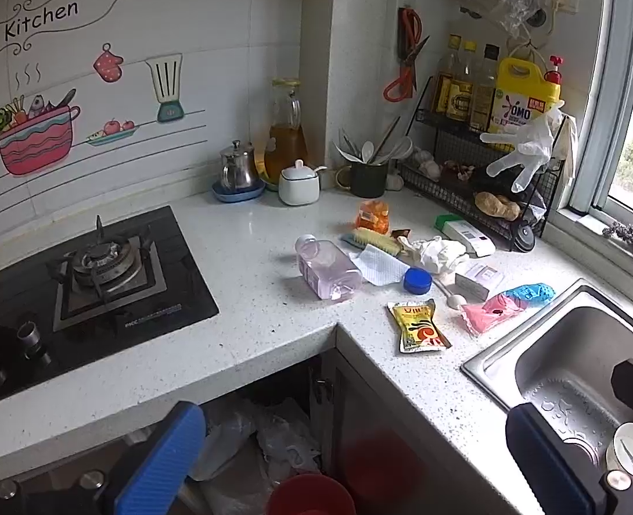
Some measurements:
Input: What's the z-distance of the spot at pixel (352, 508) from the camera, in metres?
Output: Approximately 0.678 m.
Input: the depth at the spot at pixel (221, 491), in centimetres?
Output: Approximately 76.2 cm.
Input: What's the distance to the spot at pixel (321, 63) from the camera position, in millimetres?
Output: Approximately 726 mm.
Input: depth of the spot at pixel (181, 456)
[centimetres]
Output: Approximately 8.7 cm.
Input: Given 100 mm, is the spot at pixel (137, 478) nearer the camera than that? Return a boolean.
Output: True
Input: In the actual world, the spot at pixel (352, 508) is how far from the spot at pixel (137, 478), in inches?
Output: Approximately 32.2 in.
